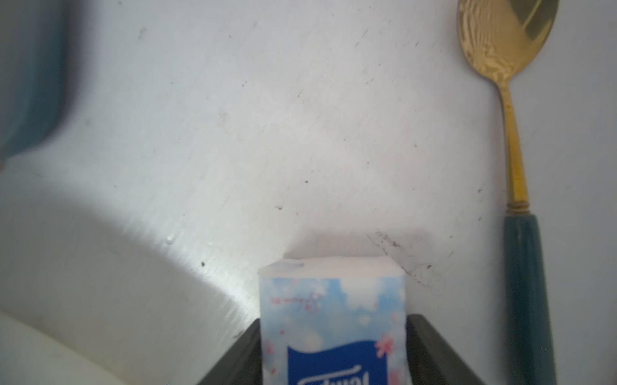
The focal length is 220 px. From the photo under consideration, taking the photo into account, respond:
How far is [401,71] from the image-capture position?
0.099 meters

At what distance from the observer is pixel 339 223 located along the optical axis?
0.097 meters

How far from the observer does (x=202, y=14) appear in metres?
0.102

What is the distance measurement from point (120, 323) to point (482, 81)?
19.7 cm

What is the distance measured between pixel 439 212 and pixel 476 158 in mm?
28

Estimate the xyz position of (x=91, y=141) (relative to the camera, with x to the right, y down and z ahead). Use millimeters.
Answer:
(-108, -25, 103)

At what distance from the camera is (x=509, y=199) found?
92 millimetres

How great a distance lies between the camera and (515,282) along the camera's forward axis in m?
0.089

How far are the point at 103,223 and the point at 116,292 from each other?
3.1 cm

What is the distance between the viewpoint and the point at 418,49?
9.9 centimetres

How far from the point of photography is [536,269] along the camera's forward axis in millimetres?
85

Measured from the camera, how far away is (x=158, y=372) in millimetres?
101

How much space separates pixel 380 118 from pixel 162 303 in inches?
5.10

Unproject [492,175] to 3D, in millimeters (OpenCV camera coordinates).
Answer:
(78, -10, 97)

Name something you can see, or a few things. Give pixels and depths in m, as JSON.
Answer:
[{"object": "gold spoon", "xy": [507, 66], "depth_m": 0.092}]
